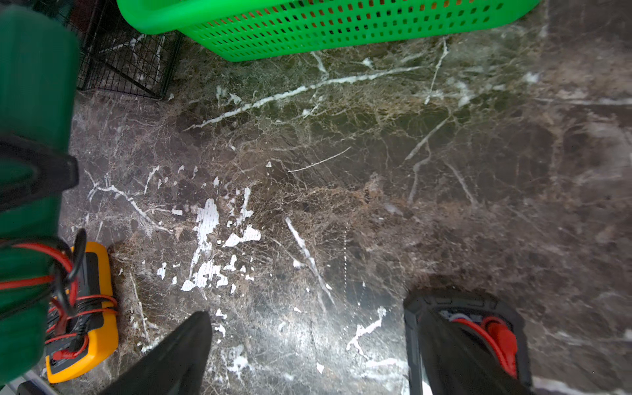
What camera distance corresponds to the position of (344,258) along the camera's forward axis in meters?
0.20

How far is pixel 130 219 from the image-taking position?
0.30 meters

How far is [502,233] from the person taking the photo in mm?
158

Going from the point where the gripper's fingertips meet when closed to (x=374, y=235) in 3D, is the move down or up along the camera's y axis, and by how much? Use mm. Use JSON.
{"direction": "up", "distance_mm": 21}

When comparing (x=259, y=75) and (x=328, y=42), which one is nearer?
(x=328, y=42)

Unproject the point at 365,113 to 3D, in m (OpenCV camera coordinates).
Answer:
(0.048, -0.073, 0.204)

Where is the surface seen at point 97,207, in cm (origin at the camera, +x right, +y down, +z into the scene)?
(-32.9, 1.3, 33.7)

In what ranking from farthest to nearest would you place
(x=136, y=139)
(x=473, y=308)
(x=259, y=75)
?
1. (x=136, y=139)
2. (x=259, y=75)
3. (x=473, y=308)

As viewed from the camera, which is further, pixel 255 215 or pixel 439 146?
pixel 255 215

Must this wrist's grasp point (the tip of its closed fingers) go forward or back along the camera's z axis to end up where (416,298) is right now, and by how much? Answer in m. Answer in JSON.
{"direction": "forward", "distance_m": 0.057}

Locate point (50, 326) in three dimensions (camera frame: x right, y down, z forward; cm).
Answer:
(-30.3, 13.7, 25.4)

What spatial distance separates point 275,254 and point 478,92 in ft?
0.71

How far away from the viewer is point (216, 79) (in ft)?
0.91

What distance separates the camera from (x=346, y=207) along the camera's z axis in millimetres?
201

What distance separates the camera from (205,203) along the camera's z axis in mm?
260

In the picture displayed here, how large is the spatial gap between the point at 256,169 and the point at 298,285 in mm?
121

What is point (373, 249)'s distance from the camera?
0.617ft

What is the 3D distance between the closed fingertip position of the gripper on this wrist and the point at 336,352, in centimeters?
12.0

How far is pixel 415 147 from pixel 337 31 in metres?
0.11

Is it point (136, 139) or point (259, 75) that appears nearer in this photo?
point (259, 75)

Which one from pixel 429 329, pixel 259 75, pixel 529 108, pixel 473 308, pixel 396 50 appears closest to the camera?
pixel 429 329

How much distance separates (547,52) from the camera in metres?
0.16

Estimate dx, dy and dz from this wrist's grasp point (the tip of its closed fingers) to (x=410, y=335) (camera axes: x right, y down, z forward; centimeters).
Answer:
(6.4, 3.5, 5.2)

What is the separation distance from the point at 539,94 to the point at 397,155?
10.3 cm

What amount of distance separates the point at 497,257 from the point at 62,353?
0.43m

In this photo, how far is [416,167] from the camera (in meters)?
0.18

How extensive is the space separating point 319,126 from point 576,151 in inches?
7.43
